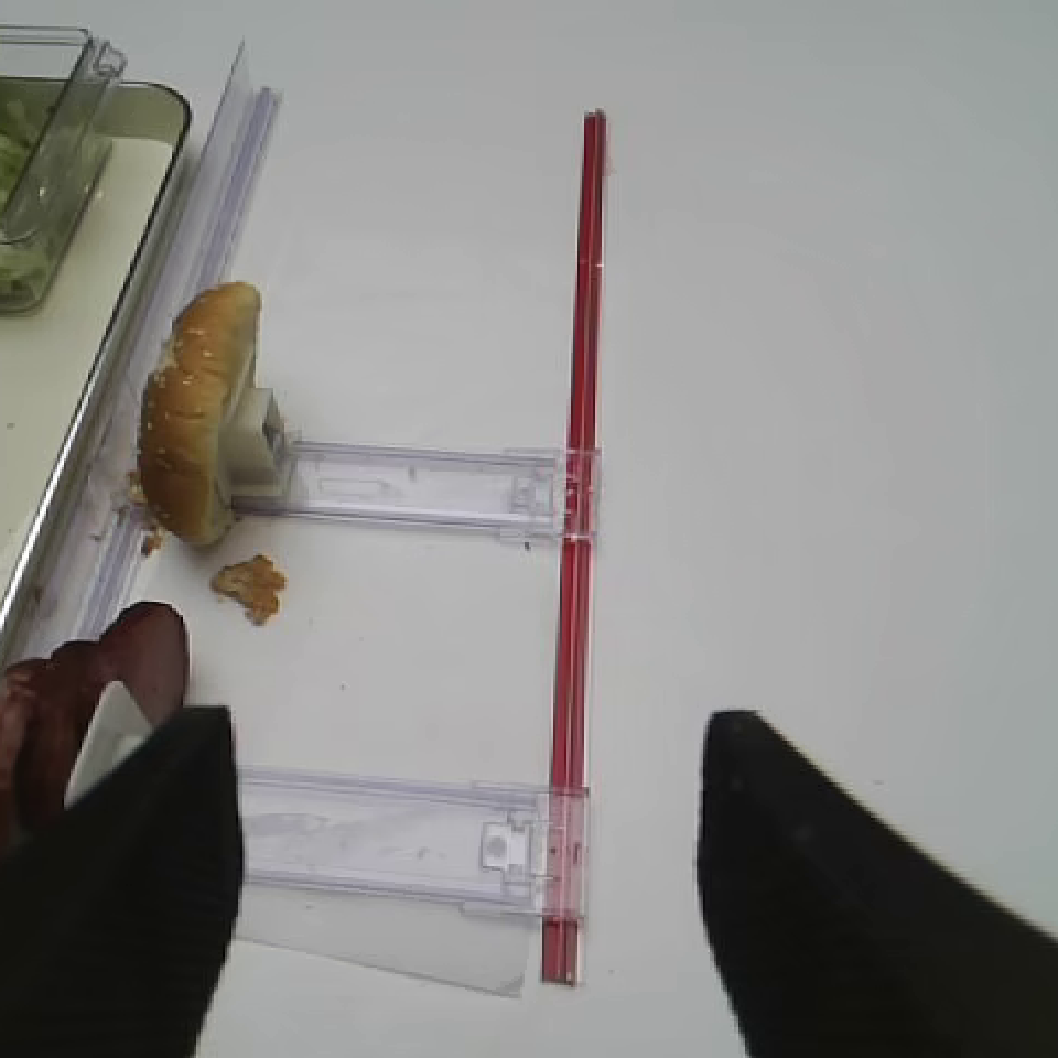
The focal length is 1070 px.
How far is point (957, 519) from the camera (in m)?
0.392
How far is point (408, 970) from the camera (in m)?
0.308
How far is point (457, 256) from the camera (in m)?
0.473
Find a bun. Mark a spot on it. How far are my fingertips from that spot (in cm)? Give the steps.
Where the fingertips would meet: pixel (469, 793), depth ≈ 11.9 cm
Bun: pixel (203, 373), depth ≈ 33.5 cm
Forward = object depth - fingertip depth = 33.5 - 11.9 = 21.6 cm
Right of the fingertips ≈ -8.3 cm
Down from the fingertips ≈ -7.1 cm
Total distance = √(forward² + right² + down²) = √(21.6² + (-8.3)² + (-7.1)²) = 24.2 cm
